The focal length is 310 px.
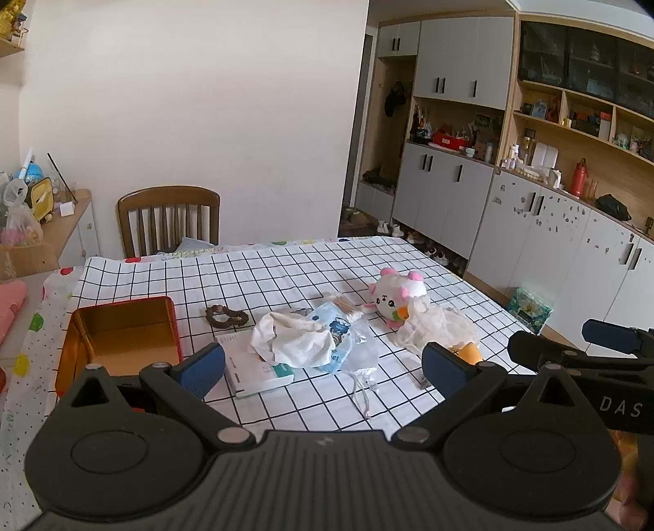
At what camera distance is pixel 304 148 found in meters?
1.428

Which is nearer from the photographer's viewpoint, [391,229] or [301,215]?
[301,215]

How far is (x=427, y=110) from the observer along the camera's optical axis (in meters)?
2.590

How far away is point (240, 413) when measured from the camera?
35.5 centimetres

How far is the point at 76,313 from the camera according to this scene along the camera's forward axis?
37.4cm

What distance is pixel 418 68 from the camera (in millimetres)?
2302

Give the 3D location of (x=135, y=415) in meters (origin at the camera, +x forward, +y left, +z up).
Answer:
(0.059, 0.046, -0.035)

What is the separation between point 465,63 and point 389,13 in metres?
1.142

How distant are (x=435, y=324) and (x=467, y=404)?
1.475 feet

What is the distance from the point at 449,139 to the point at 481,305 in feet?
7.214

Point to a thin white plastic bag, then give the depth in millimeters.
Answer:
[440, 331], 488 millimeters

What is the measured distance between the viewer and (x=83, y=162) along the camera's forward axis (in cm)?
91.5

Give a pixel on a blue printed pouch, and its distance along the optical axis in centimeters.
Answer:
(333,327), 47.4 centimeters

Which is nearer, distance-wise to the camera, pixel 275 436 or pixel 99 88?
pixel 275 436

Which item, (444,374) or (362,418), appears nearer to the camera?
(444,374)

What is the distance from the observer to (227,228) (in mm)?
1427

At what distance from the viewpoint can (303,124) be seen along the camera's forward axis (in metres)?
1.364

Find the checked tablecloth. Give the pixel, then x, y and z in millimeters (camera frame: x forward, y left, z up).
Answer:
(266, 278), at (658, 126, -13)

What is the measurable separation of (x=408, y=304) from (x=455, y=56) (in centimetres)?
253.8

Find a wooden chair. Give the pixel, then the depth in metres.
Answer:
[170,219], 1.210 metres

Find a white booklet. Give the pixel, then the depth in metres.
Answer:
[256, 370], 0.398 metres

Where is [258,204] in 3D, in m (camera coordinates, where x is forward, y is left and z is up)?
(1.454, 0.320, 0.335)

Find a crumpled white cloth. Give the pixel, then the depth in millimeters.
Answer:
(296, 339), 432 millimeters
